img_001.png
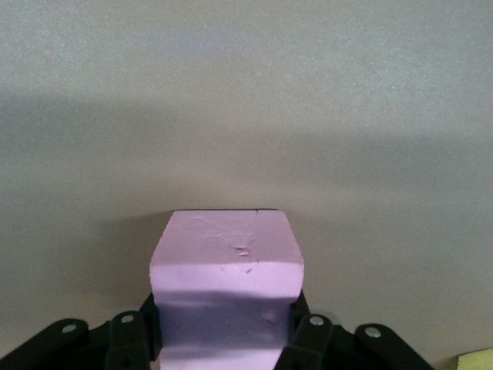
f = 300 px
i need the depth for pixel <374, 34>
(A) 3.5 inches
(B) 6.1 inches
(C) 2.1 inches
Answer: B
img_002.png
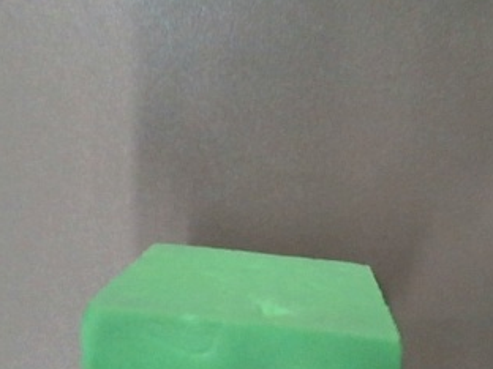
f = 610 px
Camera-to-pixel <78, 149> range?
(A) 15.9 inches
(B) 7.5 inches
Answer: B
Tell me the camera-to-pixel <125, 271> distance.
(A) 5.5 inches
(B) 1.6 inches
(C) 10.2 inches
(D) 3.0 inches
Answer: A
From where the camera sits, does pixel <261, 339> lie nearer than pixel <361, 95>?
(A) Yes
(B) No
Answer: A
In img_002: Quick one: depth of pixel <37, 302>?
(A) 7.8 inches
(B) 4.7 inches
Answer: A
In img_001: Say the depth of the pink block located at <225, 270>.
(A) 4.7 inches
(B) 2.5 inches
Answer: A
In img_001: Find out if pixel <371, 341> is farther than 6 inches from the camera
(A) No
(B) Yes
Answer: A
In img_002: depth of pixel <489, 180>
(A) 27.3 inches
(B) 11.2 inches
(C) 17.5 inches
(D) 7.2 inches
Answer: D
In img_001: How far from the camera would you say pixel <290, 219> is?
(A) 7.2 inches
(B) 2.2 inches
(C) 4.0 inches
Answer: A
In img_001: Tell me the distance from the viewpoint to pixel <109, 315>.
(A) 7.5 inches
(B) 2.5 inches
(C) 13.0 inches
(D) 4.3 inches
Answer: A
